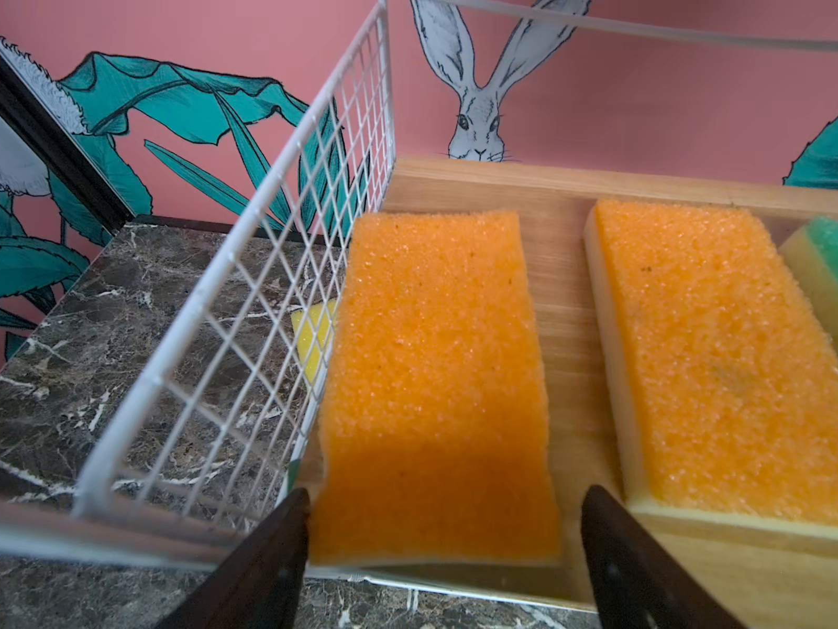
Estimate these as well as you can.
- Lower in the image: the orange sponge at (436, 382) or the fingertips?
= The fingertips.
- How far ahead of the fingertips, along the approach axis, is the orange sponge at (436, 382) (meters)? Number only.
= 0.025
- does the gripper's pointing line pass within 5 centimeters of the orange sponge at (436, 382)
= Yes.
